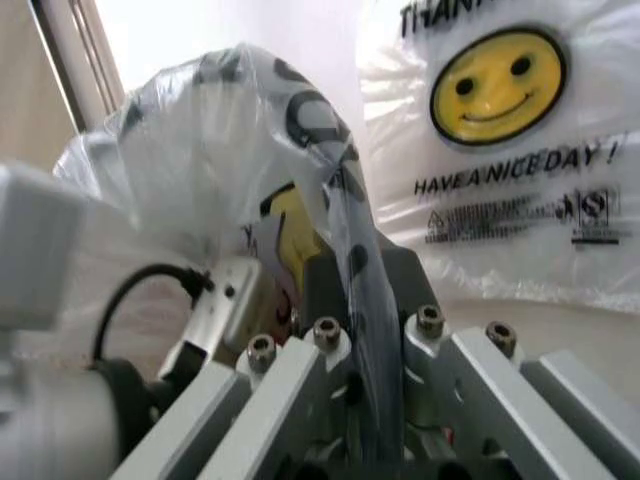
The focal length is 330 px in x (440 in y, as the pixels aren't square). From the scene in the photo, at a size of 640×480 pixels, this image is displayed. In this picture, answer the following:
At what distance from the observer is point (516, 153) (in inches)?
13.70

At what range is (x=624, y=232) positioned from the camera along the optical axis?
0.31 m

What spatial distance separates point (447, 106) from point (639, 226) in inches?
7.86

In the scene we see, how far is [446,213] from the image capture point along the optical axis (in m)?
0.40

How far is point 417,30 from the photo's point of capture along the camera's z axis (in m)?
0.37

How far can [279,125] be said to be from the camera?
111 millimetres

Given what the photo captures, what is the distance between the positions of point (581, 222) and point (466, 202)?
111 mm

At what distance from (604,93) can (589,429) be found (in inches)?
13.55

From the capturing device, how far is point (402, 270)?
4.44 inches

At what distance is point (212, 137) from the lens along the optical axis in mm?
137

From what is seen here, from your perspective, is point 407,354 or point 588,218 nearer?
point 407,354

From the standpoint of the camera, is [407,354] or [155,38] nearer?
[407,354]

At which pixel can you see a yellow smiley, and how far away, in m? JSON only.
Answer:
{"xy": [500, 99], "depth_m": 0.345}

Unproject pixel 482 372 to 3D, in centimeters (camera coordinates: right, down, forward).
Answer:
(3.5, 2.1, 6.9)

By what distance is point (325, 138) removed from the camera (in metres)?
0.10

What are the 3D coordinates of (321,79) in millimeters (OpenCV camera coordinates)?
(5, -181, 483)

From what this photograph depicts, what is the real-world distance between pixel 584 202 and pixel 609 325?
0.11 meters

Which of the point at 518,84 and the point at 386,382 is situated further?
the point at 518,84
